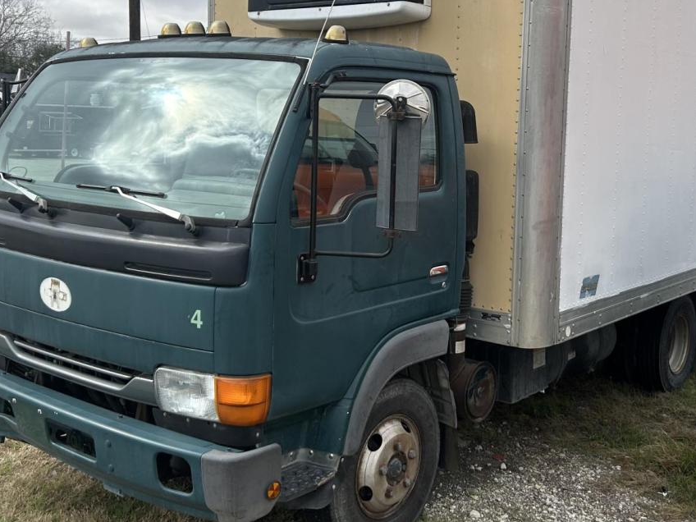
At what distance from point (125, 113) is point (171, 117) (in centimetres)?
26

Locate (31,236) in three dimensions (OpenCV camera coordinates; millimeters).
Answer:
(-1209, -99, 3313)

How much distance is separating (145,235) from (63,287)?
454mm

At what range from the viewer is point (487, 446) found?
4843 mm

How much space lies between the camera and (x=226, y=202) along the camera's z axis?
2940mm

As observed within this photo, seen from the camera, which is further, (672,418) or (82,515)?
(672,418)

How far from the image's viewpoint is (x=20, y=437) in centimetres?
351

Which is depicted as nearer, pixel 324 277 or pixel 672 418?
pixel 324 277

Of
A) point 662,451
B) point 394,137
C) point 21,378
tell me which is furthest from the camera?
point 662,451

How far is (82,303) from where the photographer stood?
316 cm

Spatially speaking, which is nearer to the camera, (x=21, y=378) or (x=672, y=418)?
(x=21, y=378)

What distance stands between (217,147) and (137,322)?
68cm

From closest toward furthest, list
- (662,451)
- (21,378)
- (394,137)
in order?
(394,137), (21,378), (662,451)

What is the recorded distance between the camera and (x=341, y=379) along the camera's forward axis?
3.28 meters

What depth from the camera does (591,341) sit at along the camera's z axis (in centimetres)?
494

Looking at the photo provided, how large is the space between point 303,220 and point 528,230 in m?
1.24

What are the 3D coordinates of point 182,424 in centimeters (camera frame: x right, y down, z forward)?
(-58, 57, 304)

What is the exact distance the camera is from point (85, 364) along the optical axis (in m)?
3.25

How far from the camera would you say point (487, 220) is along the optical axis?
12.8ft

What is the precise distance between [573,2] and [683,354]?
330 cm

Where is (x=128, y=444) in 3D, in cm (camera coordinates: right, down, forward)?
(-76, 64, 306)

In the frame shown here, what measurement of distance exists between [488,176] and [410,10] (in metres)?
0.88

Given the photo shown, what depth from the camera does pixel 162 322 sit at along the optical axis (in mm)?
2963
